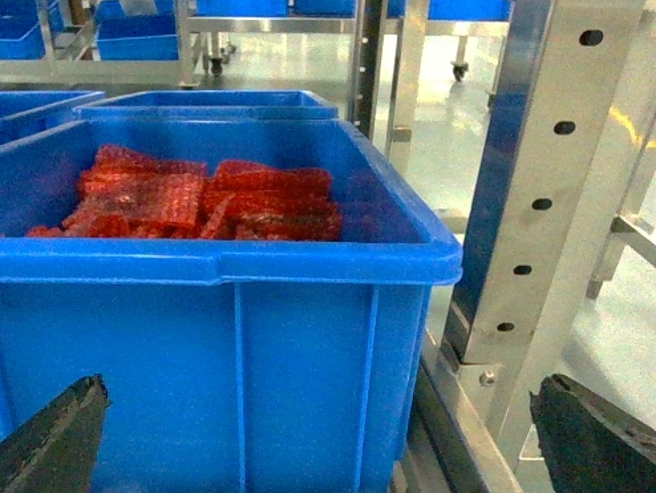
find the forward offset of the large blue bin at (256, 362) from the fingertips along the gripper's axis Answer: 5.4 in in the pointing direction.
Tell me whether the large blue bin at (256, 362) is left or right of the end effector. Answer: I'd say left.
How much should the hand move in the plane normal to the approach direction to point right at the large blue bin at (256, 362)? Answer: Go 0.7 in left and 4.2 in down.
